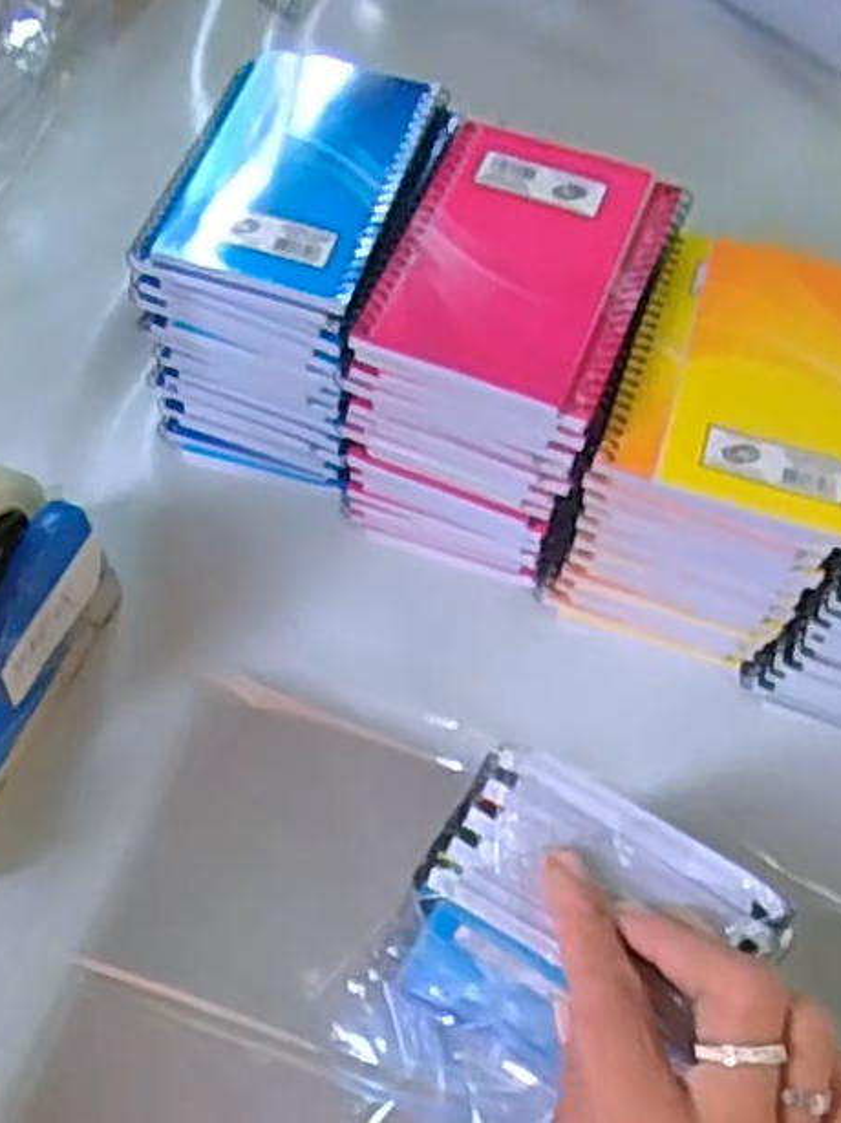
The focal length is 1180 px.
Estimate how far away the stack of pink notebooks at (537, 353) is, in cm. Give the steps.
Opposite edges: (569, 147), (428, 554)
Physical size ~ 18.7 cm
Apparent size = sqrt((569 - 428)**2 + (554 - 147)**2) = 431 px
Distance from the camera = focal length * physical size / apparent size = 1180 * 18.7 / 431 = 51.2 cm
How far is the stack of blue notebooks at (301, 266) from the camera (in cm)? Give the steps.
Opposite edges: (337, 57), (211, 461)
Physical size ~ 19.3 cm
Apparent size = sqrt((337 - 211)**2 + (461 - 57)**2) = 423 px
Distance from the camera = focal length * physical size / apparent size = 1180 * 19.3 / 423 = 53.8 cm
